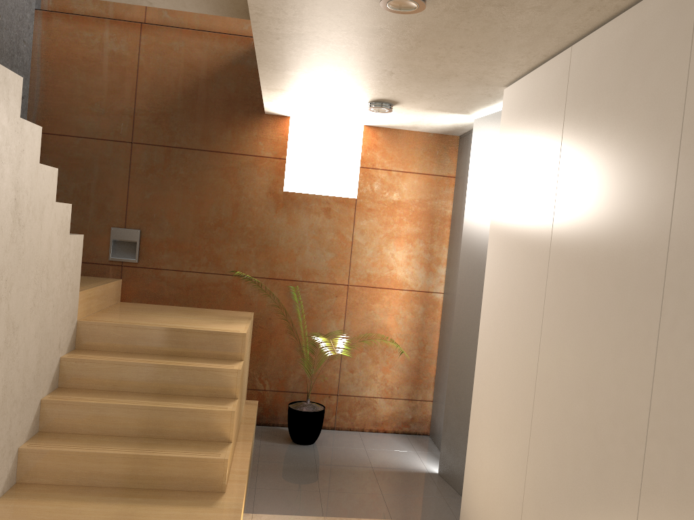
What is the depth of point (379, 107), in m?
4.075
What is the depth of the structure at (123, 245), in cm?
476.8
